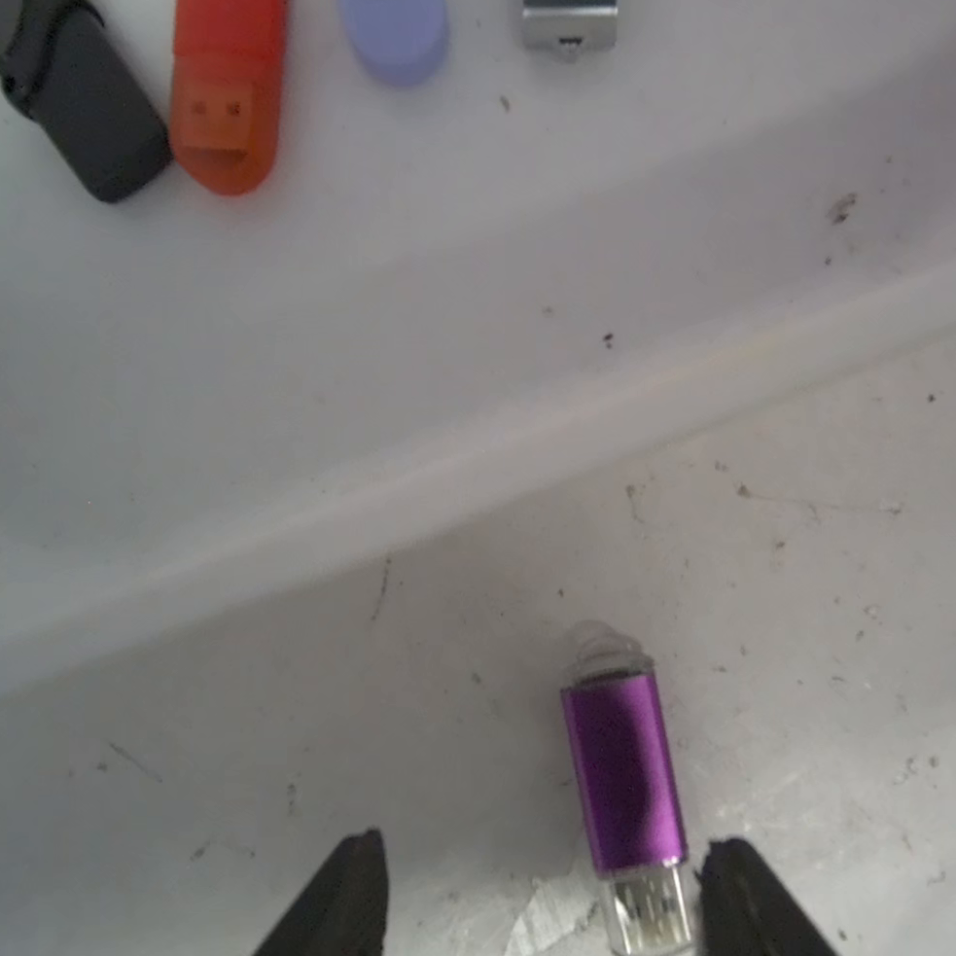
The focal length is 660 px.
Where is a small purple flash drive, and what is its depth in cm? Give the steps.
Position in the image: (609, 696)
Endpoints: (581, 797), (673, 780)
Apparent size = sqrt((673 - 581)^2 + (797 - 780)^2) = 94 px
Physical size ≈ 1.7 cm
Distance = focal length * physical size / apparent size = 660 * 1.7 / 94 = 11.9 cm
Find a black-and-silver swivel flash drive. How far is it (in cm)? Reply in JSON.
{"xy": [38, 32], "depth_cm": 11.3}
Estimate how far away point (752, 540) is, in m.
0.12
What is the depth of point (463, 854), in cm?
12.3
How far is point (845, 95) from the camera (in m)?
0.12
